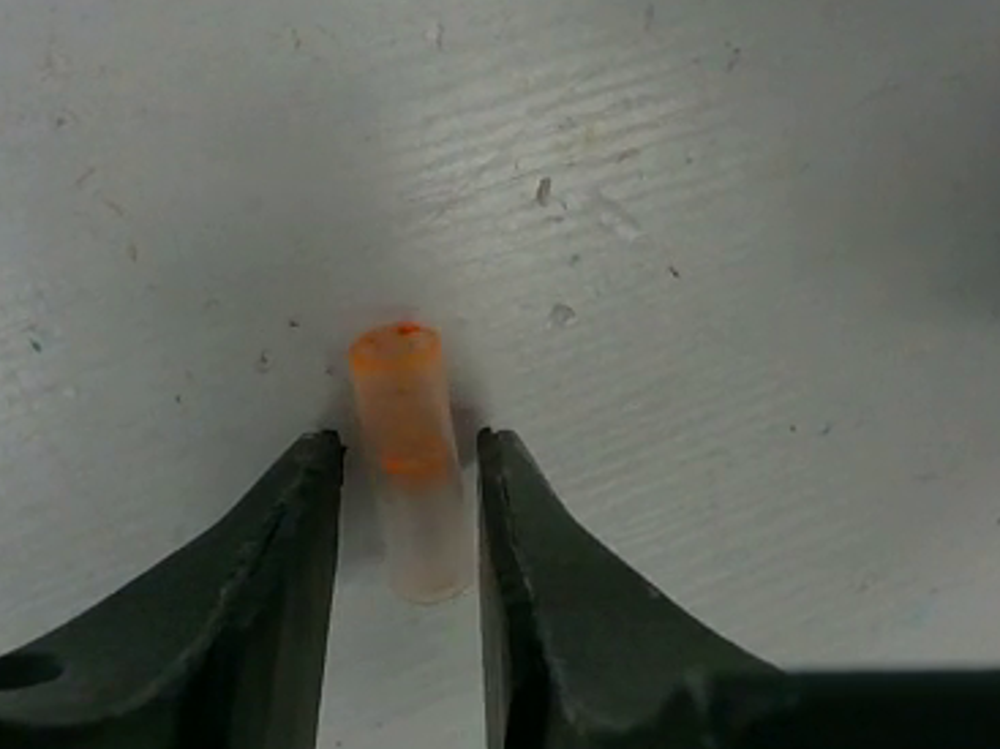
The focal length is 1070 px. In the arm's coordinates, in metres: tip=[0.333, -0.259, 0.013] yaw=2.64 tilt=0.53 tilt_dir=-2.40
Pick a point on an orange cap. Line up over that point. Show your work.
Orange cap: at (401, 390)
Spot straight below the gripper: (418, 439)
Offset right in the picture ≈ -0.002 m
Offset up in the picture ≈ 0.008 m
Picture right, in the arm's axes = (cos(yaw), sin(yaw)) = (cos(2.64), sin(2.64)) = (-0.877, 0.481)
Picture up, in the arm's axes = (-sin(yaw), cos(yaw)) = (-0.481, -0.877)
Move = offset right × picture right + offset up × picture up = -0.002 × (-0.877, 0.481) + 0.008 × (-0.481, -0.877) = (-0.002, -0.008) m
New position = tip + move = (0.333, -0.259) + (-0.002, -0.008) = (0.331, -0.267) m
Distance to move = √((-0.002)² + (-0.008)²) = 0.008 m
Lined up to begin with (within 0.02 m)? 0.008 < 0.02, so yes
